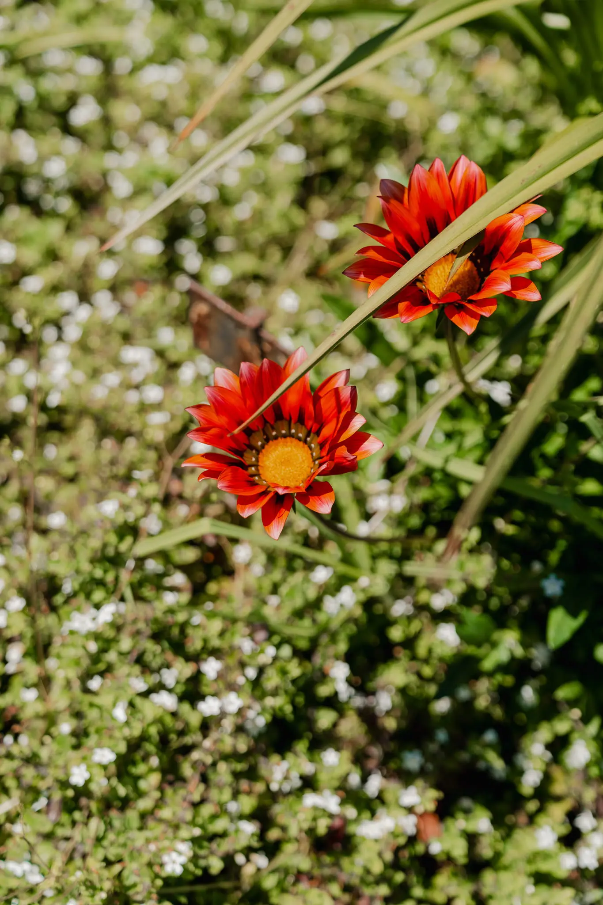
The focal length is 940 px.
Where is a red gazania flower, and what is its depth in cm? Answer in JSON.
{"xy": [430, 221], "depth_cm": 33.7}
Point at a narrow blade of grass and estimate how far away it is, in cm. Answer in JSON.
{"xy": [239, 534], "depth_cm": 38.2}
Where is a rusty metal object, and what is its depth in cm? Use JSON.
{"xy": [230, 331], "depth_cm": 42.6}
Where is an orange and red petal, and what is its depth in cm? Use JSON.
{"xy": [429, 203], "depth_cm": 33.3}
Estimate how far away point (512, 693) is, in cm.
46.8
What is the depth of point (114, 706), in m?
0.40
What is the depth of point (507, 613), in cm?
47.0
